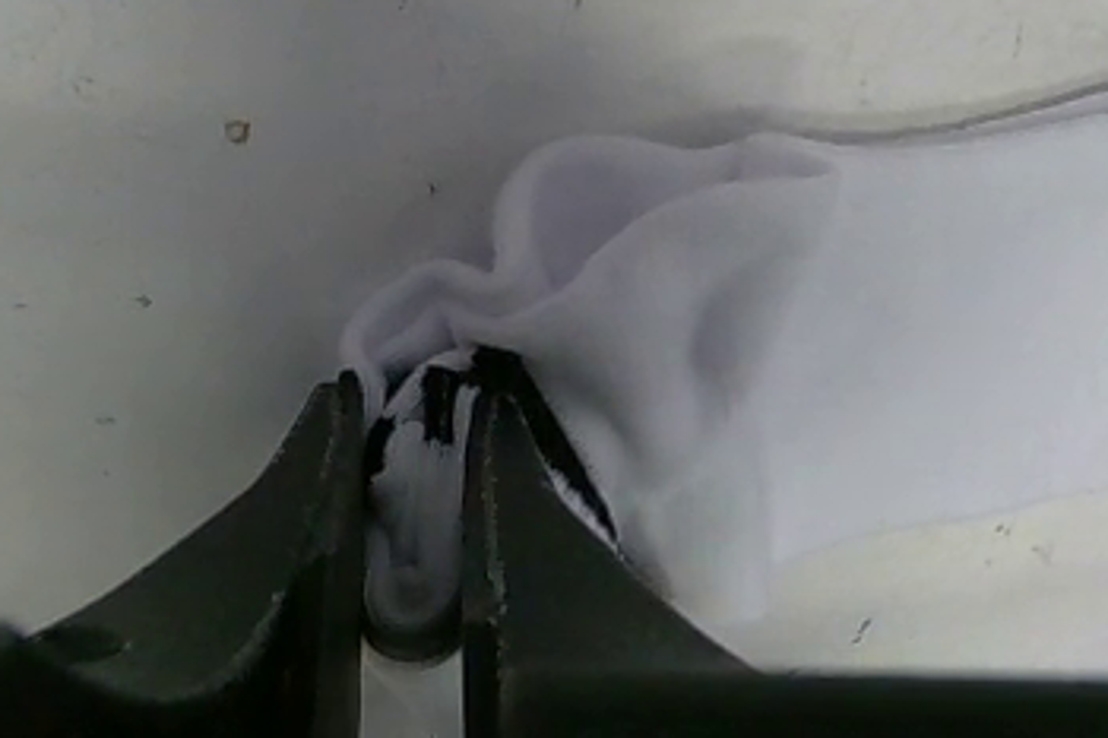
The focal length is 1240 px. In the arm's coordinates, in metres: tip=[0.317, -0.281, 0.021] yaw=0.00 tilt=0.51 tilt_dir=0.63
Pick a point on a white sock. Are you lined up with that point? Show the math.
White sock: pixel (992, 327)
Where the gripper would land: (399, 366)
Error right in the picture ≈ 0.098 m
Error up in the picture ≈ -0.019 m, ignoring height (the point only appears above the landing spot because of the viewpoint)
Picture right, in the arm's axes = (cos(yaw), sin(yaw)) = (cos(0.00), sin(0.00)) = (1.000, 0.000)
Picture up, in the arm's axes = (-sin(yaw), cos(yaw)) = (0.000, 1.000)
Move = error right · picture right + error up · picture up = 0.098 · (1.000, 0.000) + (-0.019) · (0.000, 1.000) = (0.098, -0.019) m
Goal = tip + move = (0.317, -0.281) + (0.098, -0.019) = (0.415, -0.300) m
Distance to move = √(0.098² + (-0.019)²) = 0.100 m
Lined up (within 0.02 m)? 0.100 ≥ 0.02, so no
